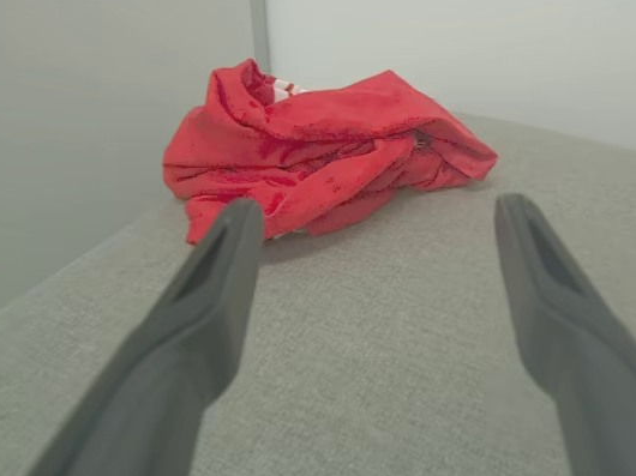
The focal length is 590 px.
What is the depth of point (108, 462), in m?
0.060
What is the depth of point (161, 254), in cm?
36.3
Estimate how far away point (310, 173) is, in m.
0.375
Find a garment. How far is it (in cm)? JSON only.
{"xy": [316, 152], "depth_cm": 38.0}
